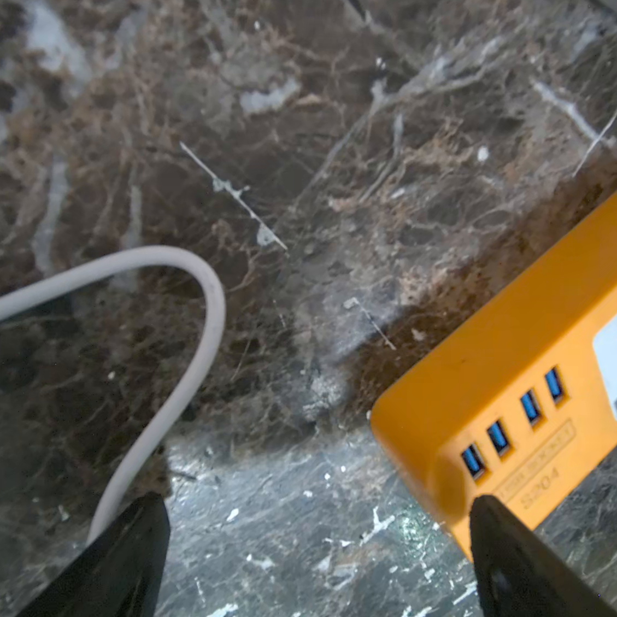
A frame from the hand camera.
Question: what's the in-plane offset to the orange power strip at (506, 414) from the tool tip's line
In millimetres, please.
Answer: 52 mm right / 20 mm up

Question: Ignoring left-right and up-down, how far ahead of the fingers along the gripper's pointing direction is the orange power strip (millimetres)?
Answer: 14 mm

